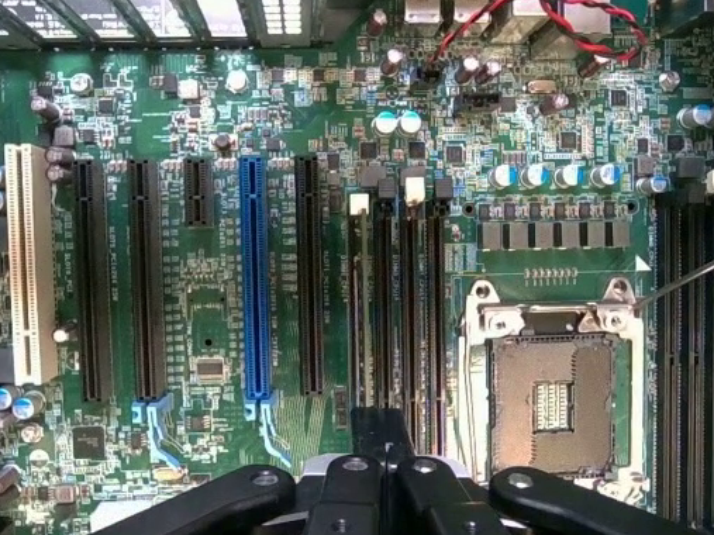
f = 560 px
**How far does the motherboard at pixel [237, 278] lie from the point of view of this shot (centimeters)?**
21.3 cm

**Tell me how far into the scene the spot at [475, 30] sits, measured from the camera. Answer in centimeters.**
21.1 cm

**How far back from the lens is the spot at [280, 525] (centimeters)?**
9.9 cm

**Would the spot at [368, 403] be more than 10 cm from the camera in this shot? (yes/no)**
Yes

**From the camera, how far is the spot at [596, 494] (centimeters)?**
10.1 cm

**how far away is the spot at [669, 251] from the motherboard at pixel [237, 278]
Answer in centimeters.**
17.0 cm

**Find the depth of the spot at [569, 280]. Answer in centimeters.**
22.4 cm

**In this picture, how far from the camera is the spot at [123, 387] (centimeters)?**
21.0 cm

